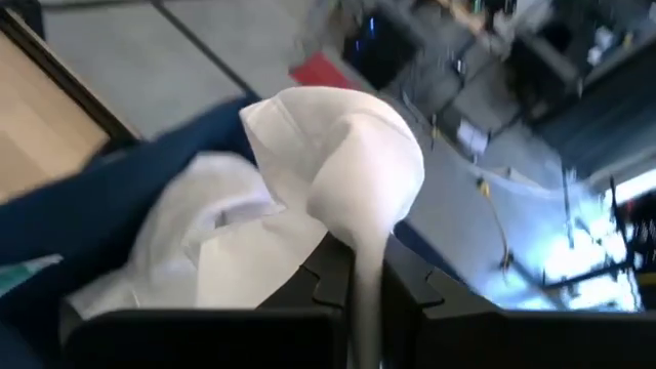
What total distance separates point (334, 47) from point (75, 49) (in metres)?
1.862

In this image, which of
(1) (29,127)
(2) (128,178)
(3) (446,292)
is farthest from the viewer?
(1) (29,127)

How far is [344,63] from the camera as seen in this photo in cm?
279.2

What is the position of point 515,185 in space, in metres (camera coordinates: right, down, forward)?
(2.084, -0.001, 3.685)

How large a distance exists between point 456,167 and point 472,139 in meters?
0.432

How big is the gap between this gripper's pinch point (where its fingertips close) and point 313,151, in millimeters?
41

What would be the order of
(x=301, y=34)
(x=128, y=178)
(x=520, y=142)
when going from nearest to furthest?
(x=128, y=178)
(x=301, y=34)
(x=520, y=142)

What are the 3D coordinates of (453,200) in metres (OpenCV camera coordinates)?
(1.089, 0.132, 2.877)

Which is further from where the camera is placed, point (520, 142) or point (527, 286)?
point (520, 142)

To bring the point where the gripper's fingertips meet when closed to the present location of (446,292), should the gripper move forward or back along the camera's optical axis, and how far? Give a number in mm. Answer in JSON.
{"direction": "back", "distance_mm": 46}

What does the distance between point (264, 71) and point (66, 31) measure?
3.359ft

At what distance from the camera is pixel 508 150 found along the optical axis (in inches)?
161.65

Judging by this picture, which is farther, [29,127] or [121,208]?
[29,127]

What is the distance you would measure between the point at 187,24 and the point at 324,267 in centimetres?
234.7

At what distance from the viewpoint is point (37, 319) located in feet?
0.829

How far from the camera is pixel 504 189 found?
3502 mm

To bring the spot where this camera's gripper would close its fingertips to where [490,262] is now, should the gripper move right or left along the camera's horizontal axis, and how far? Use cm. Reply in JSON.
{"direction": "right", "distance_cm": 132.0}

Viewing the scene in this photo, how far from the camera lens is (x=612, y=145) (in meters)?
4.289

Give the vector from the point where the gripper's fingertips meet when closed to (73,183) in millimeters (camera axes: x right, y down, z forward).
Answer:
(-173, -19, 103)

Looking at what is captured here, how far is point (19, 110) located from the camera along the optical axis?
1.512 feet

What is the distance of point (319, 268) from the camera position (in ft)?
0.241

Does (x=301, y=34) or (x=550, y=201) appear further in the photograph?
(x=550, y=201)

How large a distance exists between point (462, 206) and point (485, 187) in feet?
1.920

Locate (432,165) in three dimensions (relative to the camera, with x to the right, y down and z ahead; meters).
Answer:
(0.935, -0.175, 2.982)

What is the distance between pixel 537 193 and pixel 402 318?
14.982 feet

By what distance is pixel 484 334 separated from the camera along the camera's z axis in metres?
0.040

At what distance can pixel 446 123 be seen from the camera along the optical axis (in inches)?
132.65
